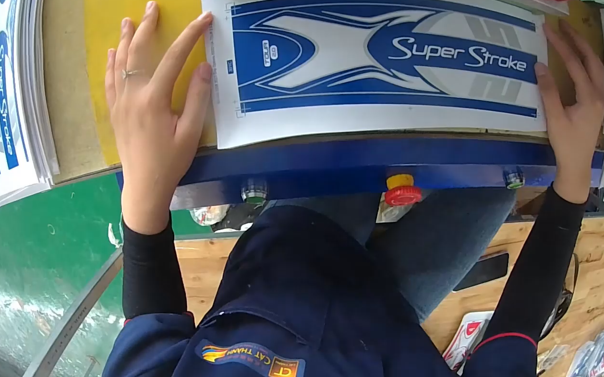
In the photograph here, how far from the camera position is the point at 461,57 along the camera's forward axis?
0.203 m

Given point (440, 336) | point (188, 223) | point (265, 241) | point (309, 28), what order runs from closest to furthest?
point (309, 28), point (265, 241), point (440, 336), point (188, 223)

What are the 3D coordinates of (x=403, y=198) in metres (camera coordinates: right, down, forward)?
(0.104, 0.008, 0.293)

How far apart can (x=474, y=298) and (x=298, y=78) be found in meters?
0.696

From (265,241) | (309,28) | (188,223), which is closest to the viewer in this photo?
(309,28)

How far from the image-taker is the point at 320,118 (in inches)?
8.96

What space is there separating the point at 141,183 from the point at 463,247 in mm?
478

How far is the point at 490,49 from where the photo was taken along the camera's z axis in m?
0.196

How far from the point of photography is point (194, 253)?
60.1cm

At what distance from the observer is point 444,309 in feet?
2.089

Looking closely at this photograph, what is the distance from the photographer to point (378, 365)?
0.214 meters

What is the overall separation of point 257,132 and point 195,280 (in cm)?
50.7

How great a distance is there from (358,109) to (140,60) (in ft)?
0.581

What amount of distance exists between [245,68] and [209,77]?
0.095 feet

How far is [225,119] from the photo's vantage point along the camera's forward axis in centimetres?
23.0

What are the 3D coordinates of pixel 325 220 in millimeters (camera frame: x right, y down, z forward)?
(37, 50, 468)

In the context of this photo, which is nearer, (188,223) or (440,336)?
(440,336)

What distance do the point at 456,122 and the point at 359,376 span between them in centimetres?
22.7

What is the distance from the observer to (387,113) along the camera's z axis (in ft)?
0.737

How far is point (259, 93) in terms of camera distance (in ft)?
0.730

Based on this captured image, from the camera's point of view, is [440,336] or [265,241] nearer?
[265,241]

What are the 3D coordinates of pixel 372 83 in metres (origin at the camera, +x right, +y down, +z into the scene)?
(0.054, -0.084, 0.217)
